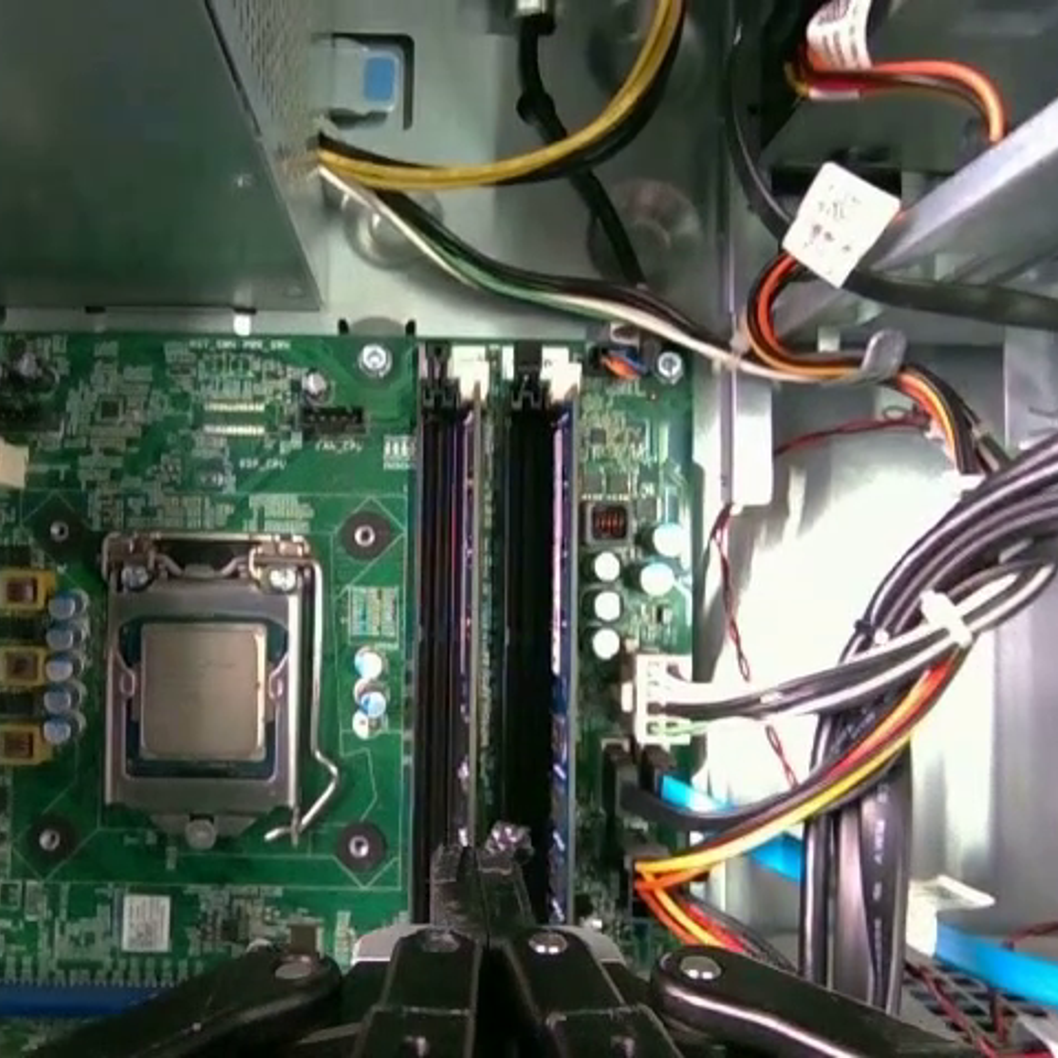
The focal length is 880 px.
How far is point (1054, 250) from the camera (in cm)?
14.3
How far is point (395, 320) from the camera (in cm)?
22.7
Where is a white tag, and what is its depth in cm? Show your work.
Location: (845, 214)
Endpoints: (800, 203), (872, 246)
Apparent span = √((872 − 800)² + (246 − 203)²) = 84 px
Real span ≈ 1.4 cm
Distance from the camera = focal length × real span ÷ apparent span = 880 × 1.4 ÷ 84 = 14.7 cm
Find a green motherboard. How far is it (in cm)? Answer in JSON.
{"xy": [69, 611], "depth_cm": 20.6}
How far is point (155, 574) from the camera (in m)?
0.21
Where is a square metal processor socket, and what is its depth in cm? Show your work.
Location: (201, 682)
Endpoints: (202, 624), (202, 759)
Apparent span = 759 − 624 = 135 px
Real span ≈ 3.2 cm
Distance from the camera = focal length × real span ÷ apparent span = 880 × 3.2 ÷ 135 = 20.9 cm
